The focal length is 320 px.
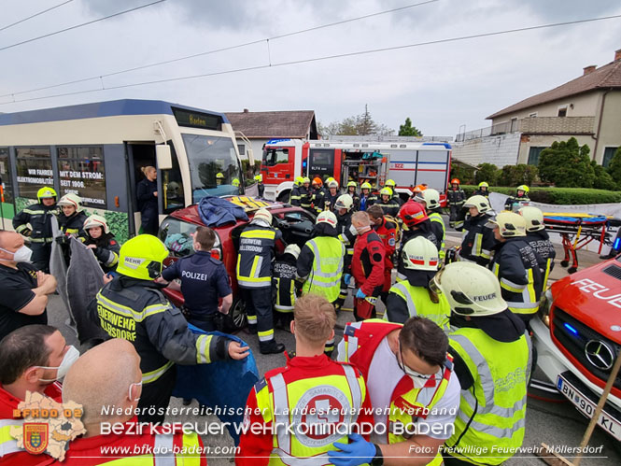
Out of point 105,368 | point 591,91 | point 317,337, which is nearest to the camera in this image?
point 105,368

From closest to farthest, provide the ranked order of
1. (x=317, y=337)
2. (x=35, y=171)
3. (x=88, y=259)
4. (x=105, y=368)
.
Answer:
(x=105, y=368)
(x=317, y=337)
(x=88, y=259)
(x=35, y=171)

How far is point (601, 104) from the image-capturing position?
22.0 m

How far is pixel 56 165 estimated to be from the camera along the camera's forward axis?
6953 mm

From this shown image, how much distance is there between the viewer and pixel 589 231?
25.8 ft

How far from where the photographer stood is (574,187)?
699 inches

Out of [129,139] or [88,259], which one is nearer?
[88,259]

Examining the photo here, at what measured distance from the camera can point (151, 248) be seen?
7.44 ft

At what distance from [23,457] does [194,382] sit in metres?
1.33

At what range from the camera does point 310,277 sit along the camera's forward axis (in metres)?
3.76

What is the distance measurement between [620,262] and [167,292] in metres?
5.29

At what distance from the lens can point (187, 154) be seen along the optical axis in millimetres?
5840

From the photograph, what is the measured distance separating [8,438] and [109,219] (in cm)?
607

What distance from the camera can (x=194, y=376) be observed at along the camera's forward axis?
8.11 feet

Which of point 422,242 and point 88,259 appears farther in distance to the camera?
point 88,259

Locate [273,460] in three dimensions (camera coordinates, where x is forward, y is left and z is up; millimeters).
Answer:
(1449, 170, -1037)

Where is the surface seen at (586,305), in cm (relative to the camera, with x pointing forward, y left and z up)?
(297, -258, -68)

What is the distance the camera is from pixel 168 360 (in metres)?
2.23

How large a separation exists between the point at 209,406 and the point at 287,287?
6.20 ft

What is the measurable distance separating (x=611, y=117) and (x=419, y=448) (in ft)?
98.7

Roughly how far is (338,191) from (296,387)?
33.4ft

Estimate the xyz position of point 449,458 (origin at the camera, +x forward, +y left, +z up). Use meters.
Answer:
(1.87, -0.82, -1.32)

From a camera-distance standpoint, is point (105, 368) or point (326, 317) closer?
point (105, 368)
